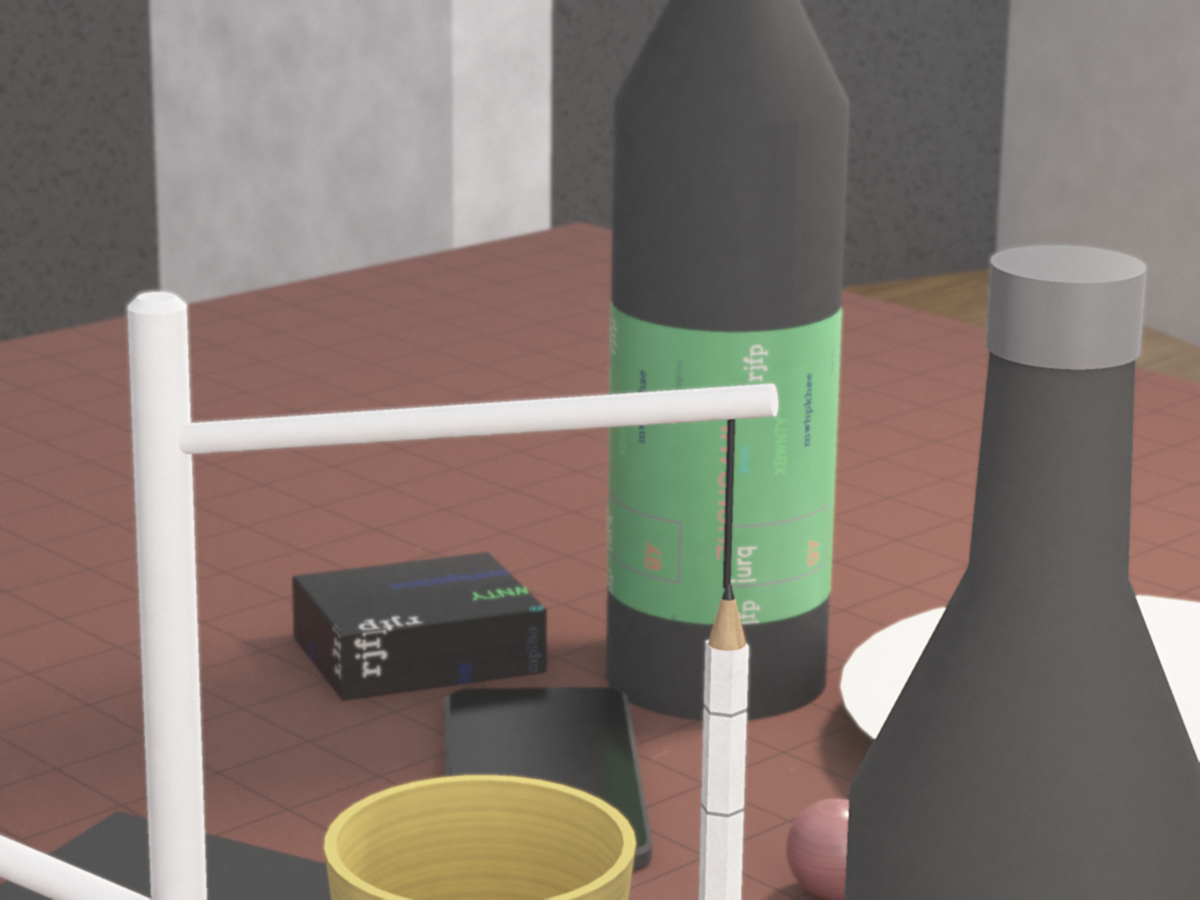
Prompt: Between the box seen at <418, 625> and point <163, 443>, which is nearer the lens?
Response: Point <163, 443>.

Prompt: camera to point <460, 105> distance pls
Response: 2132 mm.

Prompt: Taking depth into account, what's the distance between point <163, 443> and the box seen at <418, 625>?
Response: 553 mm.

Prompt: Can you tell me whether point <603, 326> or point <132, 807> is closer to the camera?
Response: Point <132, 807>.

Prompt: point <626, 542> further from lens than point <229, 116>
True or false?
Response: False.

